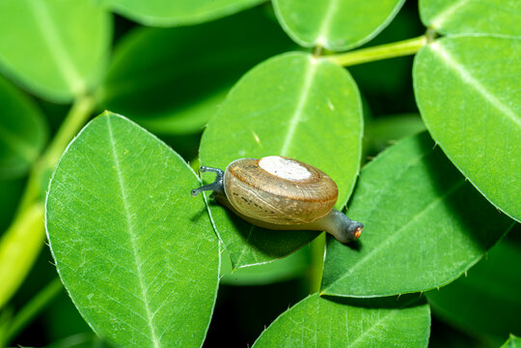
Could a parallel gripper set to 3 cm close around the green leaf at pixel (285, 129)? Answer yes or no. Yes.
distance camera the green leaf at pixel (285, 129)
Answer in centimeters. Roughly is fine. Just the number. 9
